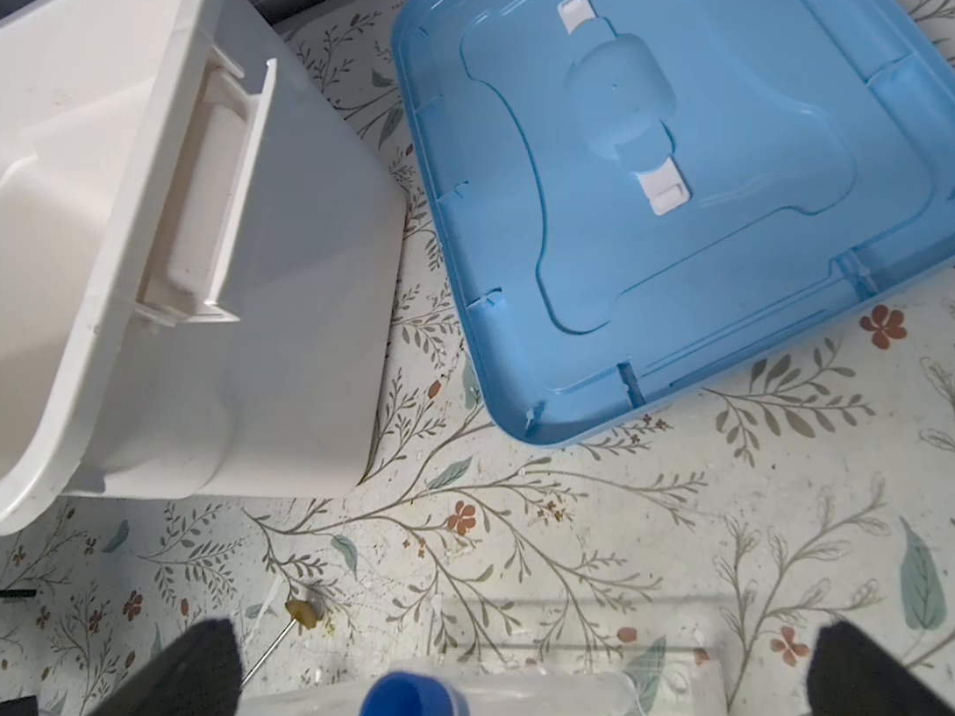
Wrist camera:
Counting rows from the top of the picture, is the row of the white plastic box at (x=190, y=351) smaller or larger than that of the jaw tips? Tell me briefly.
The row number is smaller for the white plastic box at (x=190, y=351).
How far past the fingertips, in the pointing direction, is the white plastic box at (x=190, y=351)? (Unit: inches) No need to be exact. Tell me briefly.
Roughly 5 inches.
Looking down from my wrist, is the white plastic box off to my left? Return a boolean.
true
